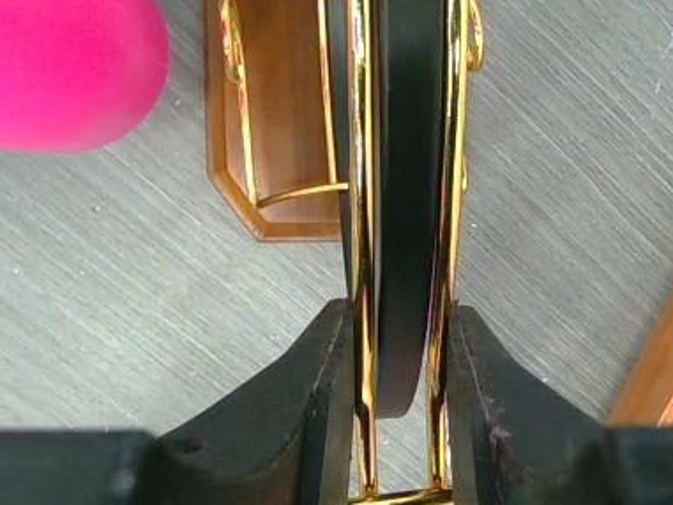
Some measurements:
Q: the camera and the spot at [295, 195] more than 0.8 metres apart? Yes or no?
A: no
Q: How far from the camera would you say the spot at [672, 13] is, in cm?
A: 38.5 centimetres
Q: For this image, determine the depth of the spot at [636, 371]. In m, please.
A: 0.407 metres
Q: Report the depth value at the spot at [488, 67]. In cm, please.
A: 38.4 centimetres
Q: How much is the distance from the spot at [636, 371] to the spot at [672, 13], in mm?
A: 216 millimetres
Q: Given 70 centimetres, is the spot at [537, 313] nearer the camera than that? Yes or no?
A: yes
